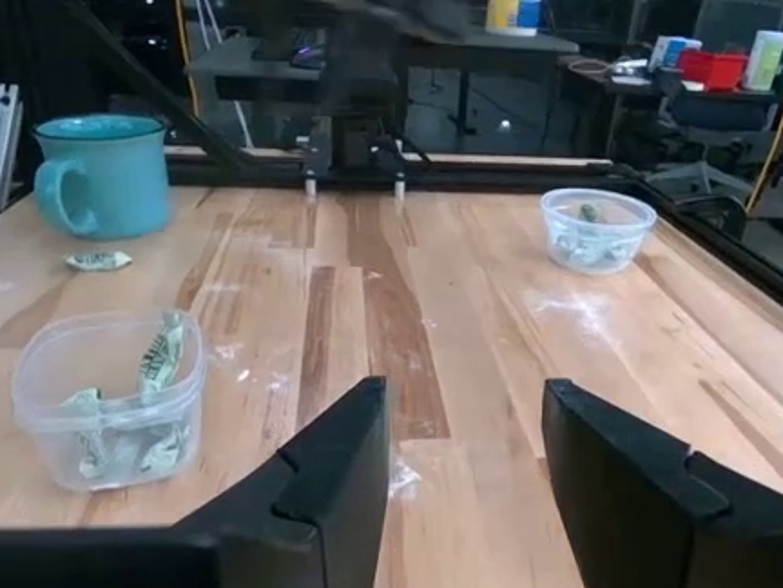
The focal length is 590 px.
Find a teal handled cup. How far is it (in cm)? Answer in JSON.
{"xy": [100, 182], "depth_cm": 51.6}
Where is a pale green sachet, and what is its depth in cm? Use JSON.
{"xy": [95, 262], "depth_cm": 50.2}
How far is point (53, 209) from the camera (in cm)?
49.0
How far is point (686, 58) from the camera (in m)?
2.523
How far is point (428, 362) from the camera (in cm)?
40.3
